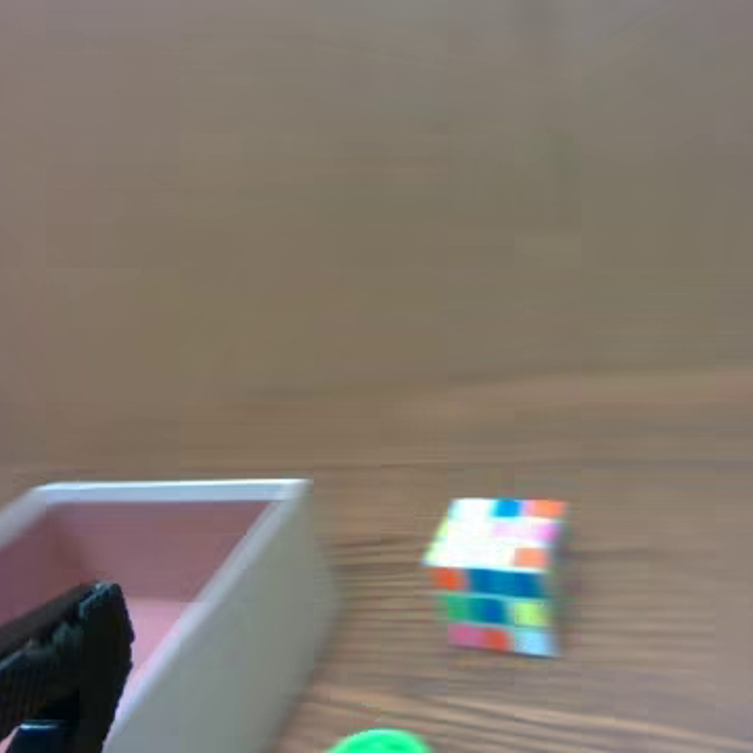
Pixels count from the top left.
Relative to my fingers, the cube is on my right.
Ignoring sideways offset, the cube is ahead of the fingertips along the tool axis by 194 mm.
